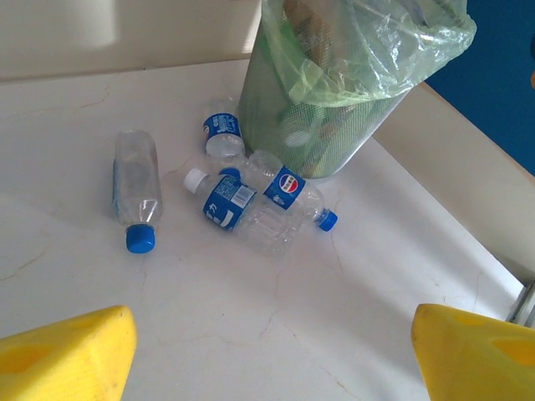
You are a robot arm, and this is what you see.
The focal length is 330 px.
Query: In reach or out of reach: with a 16in straight-line reach from the fingertips, is the bottle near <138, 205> within reach?
(A) Yes
(B) No
Result: (A) Yes
Query: Quick check: is the end effector to the right of the blue cap near <140, 234>?
(A) Yes
(B) No
Result: (A) Yes
